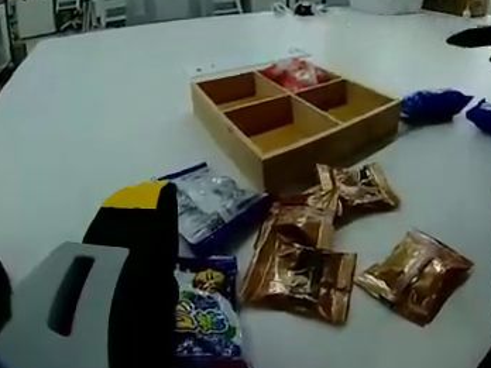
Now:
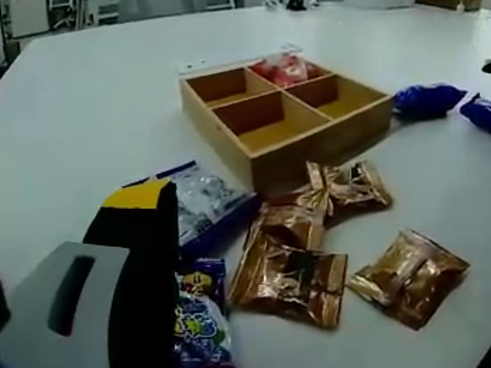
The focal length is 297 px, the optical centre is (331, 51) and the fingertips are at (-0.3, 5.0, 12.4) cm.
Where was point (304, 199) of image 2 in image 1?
[314, 199]
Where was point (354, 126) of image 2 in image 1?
[363, 129]
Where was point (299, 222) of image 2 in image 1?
[310, 221]
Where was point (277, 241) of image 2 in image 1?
[288, 240]
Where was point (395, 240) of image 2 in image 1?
[403, 239]
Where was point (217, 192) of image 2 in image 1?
[229, 192]
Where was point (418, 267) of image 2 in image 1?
[424, 265]
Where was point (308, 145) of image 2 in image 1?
[318, 148]
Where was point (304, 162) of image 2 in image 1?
[314, 164]
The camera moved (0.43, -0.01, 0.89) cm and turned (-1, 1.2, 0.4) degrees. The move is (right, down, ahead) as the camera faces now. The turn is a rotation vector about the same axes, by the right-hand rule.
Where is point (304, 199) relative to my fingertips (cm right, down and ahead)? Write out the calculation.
In image 1: (314, 199)
Lens distortion: too large to triangulate
Estimated depth: about 21.8 cm
Right of the camera: about -2.2 cm
Down from the camera: about 12.0 cm
Offset = (right, down, depth) - fingertips = (-2.2, 12.0, 21.8) - (-0.3, 5.0, 12.4) = (-1.9, 7.0, 9.4) cm
Would closing now pinch that exact spot? no
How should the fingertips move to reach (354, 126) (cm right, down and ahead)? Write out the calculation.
In image 1: (363, 129)
Lens distortion: small
Without the rotation = (363, 129) rotated by (1, -1.2, -0.4) degrees = (357, 123)
Disparity in x = 357 - 354 = 3 px, too small to triangulate
Estimated depth: about 32.6 cm
Right of the camera: about 2.6 cm
Down from the camera: about 8.4 cm
Offset = (right, down, depth) - fingertips = (2.6, 8.4, 32.6) - (-0.3, 5.0, 12.4) = (2.9, 3.4, 20.2) cm
Would closing now pinch that exact spot? no
